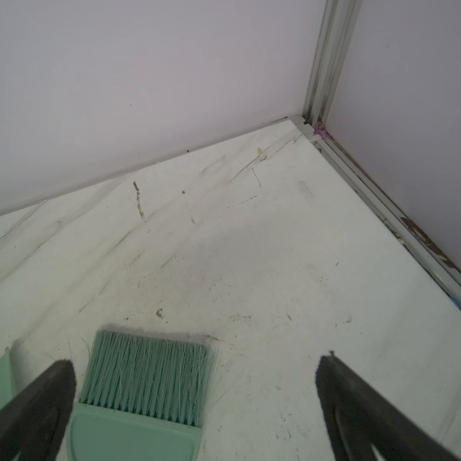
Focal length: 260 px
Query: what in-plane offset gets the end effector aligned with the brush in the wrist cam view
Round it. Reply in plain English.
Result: Before approaching the brush, the arm must first move 5 cm left and 17 cm down.
